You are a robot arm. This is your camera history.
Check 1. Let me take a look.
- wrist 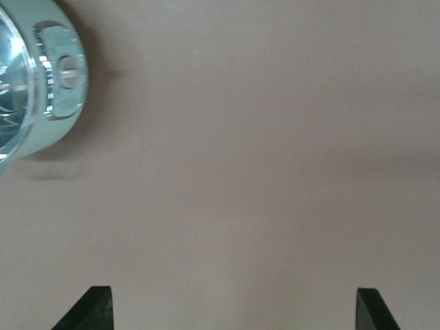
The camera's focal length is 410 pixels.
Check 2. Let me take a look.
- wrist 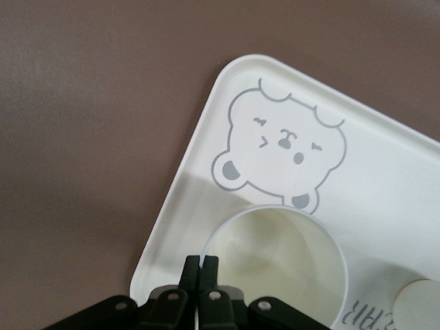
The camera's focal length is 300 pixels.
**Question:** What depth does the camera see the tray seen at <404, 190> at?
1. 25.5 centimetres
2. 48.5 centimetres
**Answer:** 1

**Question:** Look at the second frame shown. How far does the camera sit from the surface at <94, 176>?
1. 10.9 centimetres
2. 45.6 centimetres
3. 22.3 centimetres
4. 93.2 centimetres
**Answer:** 3

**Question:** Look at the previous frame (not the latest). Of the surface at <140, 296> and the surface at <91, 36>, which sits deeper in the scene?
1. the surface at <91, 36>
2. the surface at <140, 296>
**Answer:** 2

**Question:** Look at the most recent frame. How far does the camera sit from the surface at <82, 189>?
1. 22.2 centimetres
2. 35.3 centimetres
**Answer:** 1

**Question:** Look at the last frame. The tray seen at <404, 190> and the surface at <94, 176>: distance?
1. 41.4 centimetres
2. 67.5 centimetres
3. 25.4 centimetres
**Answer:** 3

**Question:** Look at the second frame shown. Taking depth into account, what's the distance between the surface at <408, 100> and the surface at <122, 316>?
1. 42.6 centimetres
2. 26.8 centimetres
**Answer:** 2

